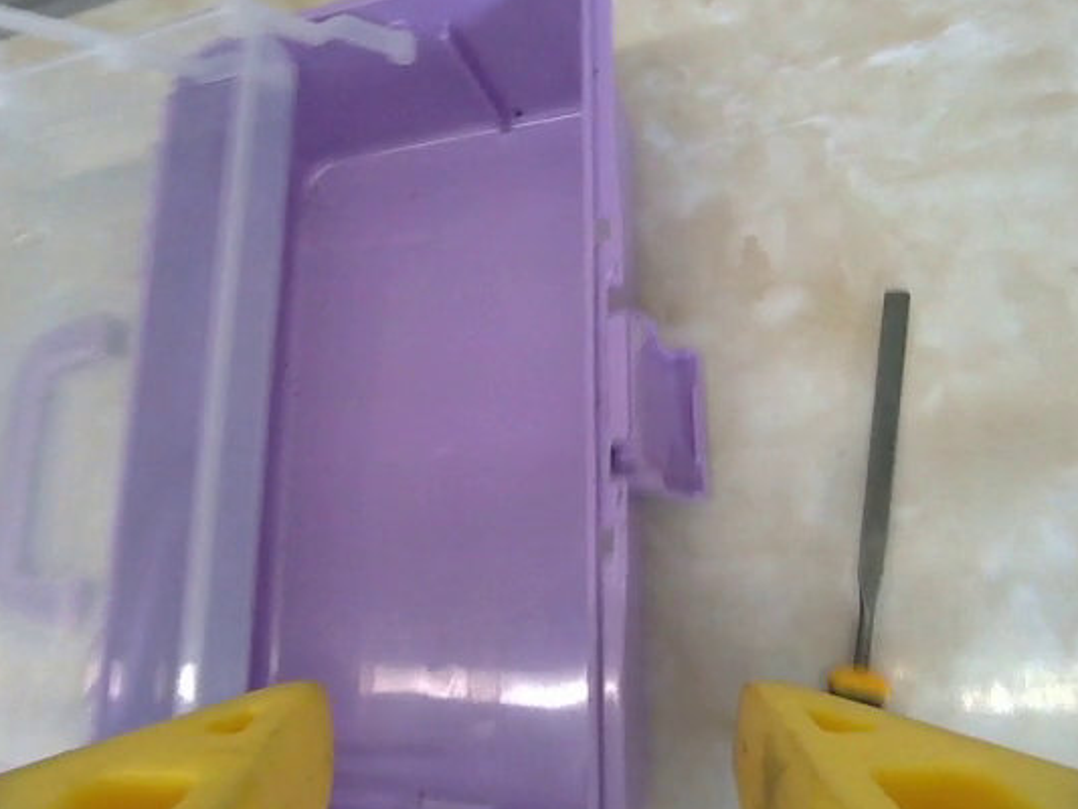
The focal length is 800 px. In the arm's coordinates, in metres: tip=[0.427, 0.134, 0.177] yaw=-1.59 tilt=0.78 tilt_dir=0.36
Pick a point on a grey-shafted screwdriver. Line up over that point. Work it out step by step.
Grey-shafted screwdriver: at (874, 476)
Going straight down, the gripper lands at: (717, 668)
Error right in the picture ≈ 0.050 m
Error up in the picture ≈ 0.056 m
Picture right, in the arm's axes = (cos(yaw), sin(yaw)) = (cos(-1.59), sin(-1.59)) = (-0.019, -1.000)
Picture up, in the arm's axes = (-sin(yaw), cos(yaw)) = (1.000, -0.019)
Move = error right * picture right + error up * picture up = 0.050 * (-0.019, -1.000) + 0.056 * (1.000, -0.019) = (0.055, -0.051) m
Goal = tip + move = (0.427, 0.134) + (0.055, -0.051) = (0.482, 0.083) m
Length of the move = sqrt(0.055^2 + (-0.051)^2) = 0.075 m
Lined up before moving (within 0.02 m)? 0.075 >= 0.02, so no
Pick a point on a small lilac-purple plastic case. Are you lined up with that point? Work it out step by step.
Small lilac-purple plastic case: at (429, 536)
Going straight down, the gripper lands at: (717, 668)
Error right in the picture ≈ -0.097 m
Error up in the picture ≈ 0.044 m
Picture right, in the arm's axes = (cos(yaw), sin(yaw)) = (cos(-1.59), sin(-1.59)) = (-0.019, -1.000)
Picture up, in the arm's axes = (-sin(yaw), cos(yaw)) = (1.000, -0.019)
Move = error right * picture right + error up * picture up = -0.097 * (-0.019, -1.000) + 0.044 * (1.000, -0.019) = (0.046, 0.096) m
Goal = tip + move = (0.427, 0.134) + (0.046, 0.096) = (0.473, 0.230) m
Length of the move = sqrt(0.046^2 + 0.096^2) = 0.106 m
Lined up (within 0.02 m)? 0.106 >= 0.02, so no
